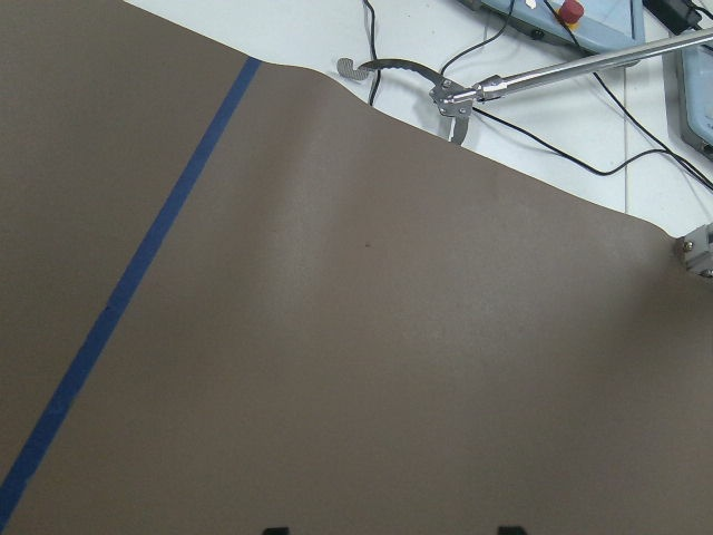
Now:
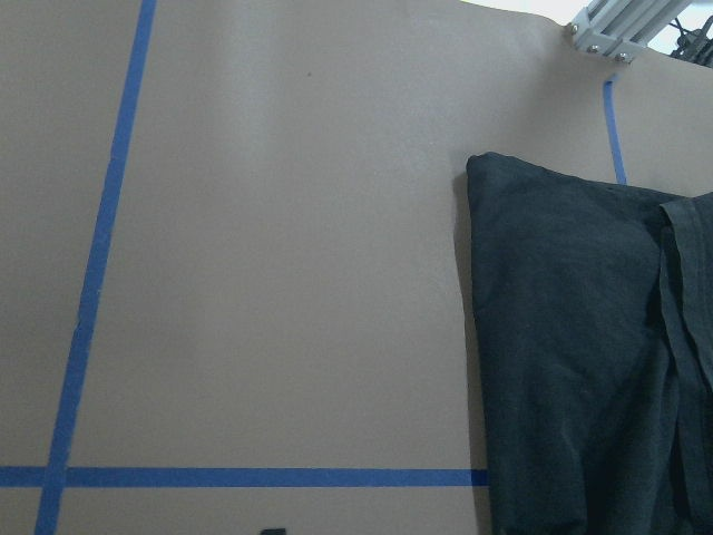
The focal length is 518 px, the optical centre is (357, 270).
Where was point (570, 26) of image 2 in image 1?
[684, 241]
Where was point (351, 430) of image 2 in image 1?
out of view
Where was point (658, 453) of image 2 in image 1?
out of view
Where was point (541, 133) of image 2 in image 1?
[633, 366]
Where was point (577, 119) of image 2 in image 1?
[679, 356]
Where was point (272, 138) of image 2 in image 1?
[305, 315]
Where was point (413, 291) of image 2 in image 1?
out of view
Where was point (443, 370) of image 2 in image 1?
out of view
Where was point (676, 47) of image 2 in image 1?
out of view
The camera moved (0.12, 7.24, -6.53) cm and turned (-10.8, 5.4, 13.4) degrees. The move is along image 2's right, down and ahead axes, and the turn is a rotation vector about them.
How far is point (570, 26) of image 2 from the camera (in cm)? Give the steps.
Match in image 1: (684, 241)
Lens distortion: small
With the camera's turn undone = (684, 241) rotated by (10.8, -5.4, -13.4) degrees = (605, 76)
Shift in y = 76 - 26 = 50 px
Pixels from centre = 76 - 270 = -194 px
Depth = (focal length · move down - pixels from centre · move ahead) / shift = (518 · 7.24 - (-194) · (-6.53)) / 50 = (3750.32 - 1266.82) / 50 = 2483.5 / 50 = 49.7 cm
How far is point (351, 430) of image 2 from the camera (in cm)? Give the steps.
Match in image 1: out of view, so can't triangulate
Estimated depth ≈ 31.4 cm
